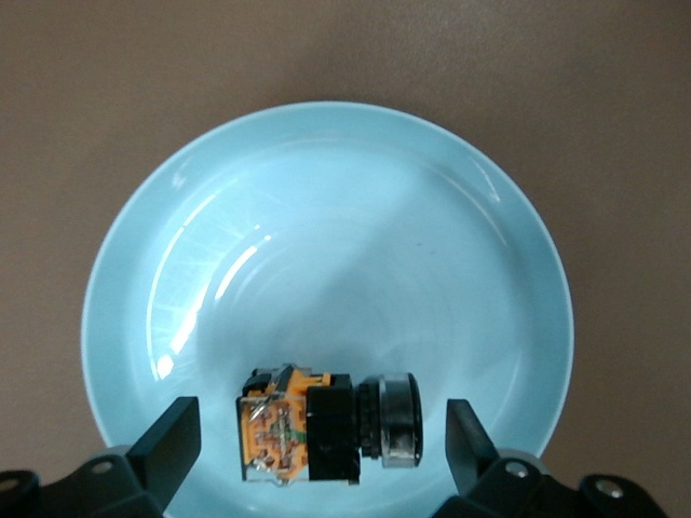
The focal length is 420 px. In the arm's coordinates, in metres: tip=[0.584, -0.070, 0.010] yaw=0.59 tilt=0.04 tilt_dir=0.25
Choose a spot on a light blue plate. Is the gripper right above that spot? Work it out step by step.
Light blue plate: pixel (325, 216)
Going straight down, the gripper lands at: (322, 421)
Error right in the picture ≈ 0.003 m
Error up in the picture ≈ 0.081 m
Picture right, in the arm's axes = (cos(yaw), sin(yaw)) = (cos(0.59), sin(0.59)) = (0.831, 0.556)
Picture up, in the arm's axes = (-sin(yaw), cos(yaw)) = (-0.556, 0.831)
Move = error right * picture right + error up * picture up = 0.003 * (0.831, 0.556) + 0.081 * (-0.556, 0.831) = (-0.043, 0.069) m
New position = tip + move = (0.584, -0.070) + (-0.043, 0.069) = (0.541, -0.001) m
Length of the move = sqrt((-0.043)^2 + 0.069^2) = 0.081 m
Lined up (within 0.02 m)? 0.081 >= 0.02, so no
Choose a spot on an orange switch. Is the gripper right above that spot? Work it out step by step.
Orange switch: pixel (293, 435)
Going straight down, the gripper lands at: (322, 421)
Error right in the picture ≈ -0.011 m
Error up in the picture ≈ 0.002 m
Picture right, in the arm's axes = (cos(yaw), sin(yaw)) = (cos(0.59), sin(0.59)) = (0.831, 0.556)
Picture up, in the arm's axes = (-sin(yaw), cos(yaw)) = (-0.556, 0.831)
Move = error right * picture right + error up * picture up = -0.011 * (0.831, 0.556) + 0.002 * (-0.556, 0.831) = (-0.010, -0.004) m
New position = tip + move = (0.584, -0.070) + (-0.010, -0.004) = (0.574, -0.074) m
Length of the move = sqrt((-0.010)^2 + (-0.004)^2) = 0.011 m
Lined up (within 0.02 m)? 0.011 < 0.02, so yes
